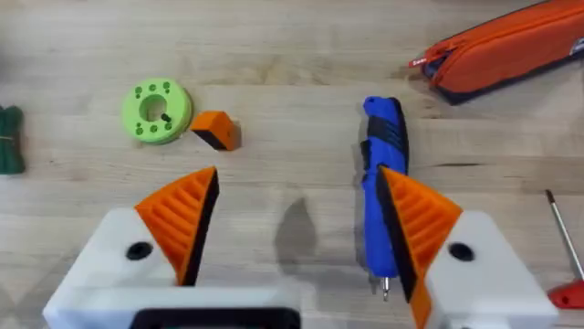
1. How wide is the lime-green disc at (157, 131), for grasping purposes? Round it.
Just about 9 cm.
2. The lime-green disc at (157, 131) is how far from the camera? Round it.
The lime-green disc at (157, 131) sits about 43 cm away.
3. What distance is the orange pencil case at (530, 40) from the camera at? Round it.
The camera is 34 cm from the orange pencil case at (530, 40).
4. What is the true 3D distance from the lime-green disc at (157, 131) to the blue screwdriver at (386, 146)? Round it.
About 28 cm.
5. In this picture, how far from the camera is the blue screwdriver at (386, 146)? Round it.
That's 38 cm.
